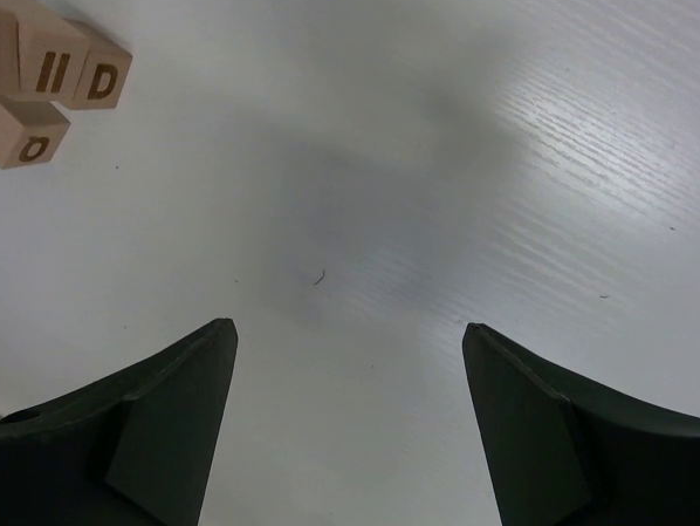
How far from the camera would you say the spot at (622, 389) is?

8.8 inches

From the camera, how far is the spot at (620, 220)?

7.8 inches

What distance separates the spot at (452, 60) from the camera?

7.7 inches

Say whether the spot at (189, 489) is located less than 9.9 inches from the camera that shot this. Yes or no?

Yes

